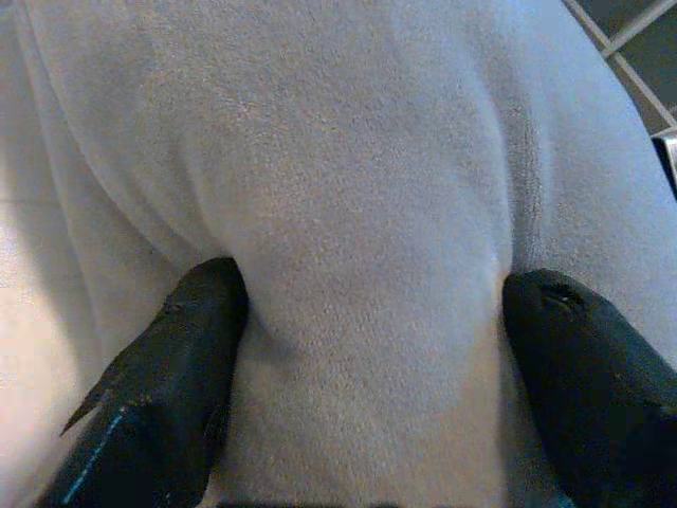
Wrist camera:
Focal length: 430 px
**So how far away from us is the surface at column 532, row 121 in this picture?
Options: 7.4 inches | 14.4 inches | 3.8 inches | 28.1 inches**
3.8 inches

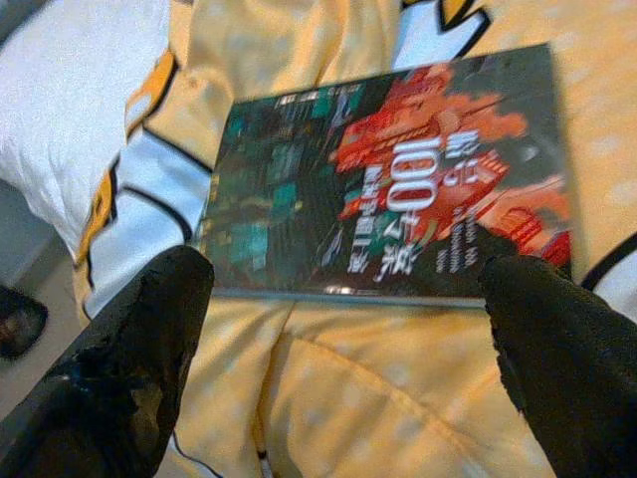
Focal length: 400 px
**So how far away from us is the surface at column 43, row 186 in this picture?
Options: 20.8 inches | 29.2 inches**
20.8 inches

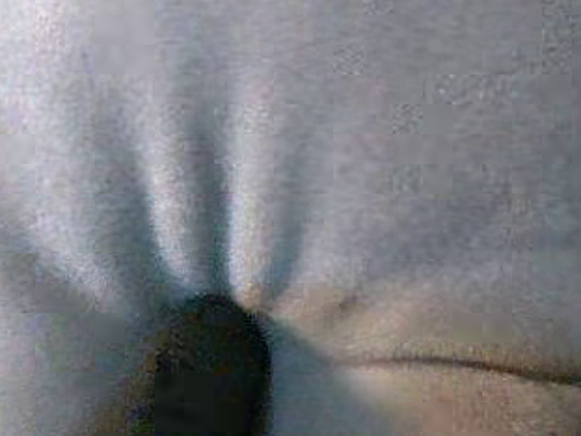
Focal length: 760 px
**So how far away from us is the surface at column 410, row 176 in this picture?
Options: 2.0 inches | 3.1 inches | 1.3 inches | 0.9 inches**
3.1 inches

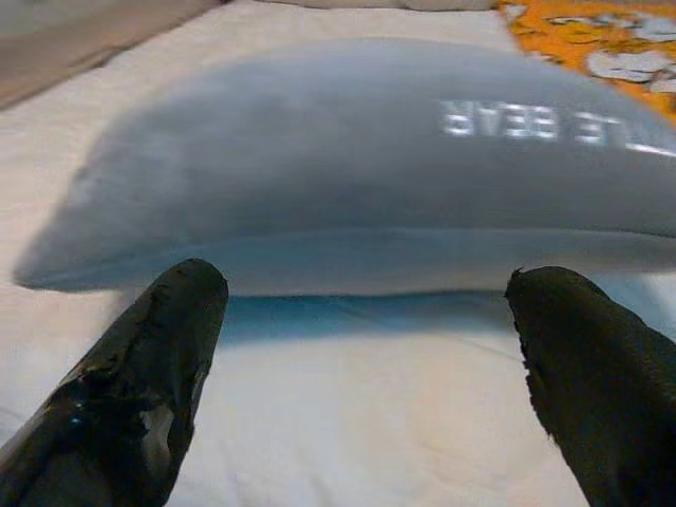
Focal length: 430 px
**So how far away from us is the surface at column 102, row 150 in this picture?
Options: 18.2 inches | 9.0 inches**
9.0 inches

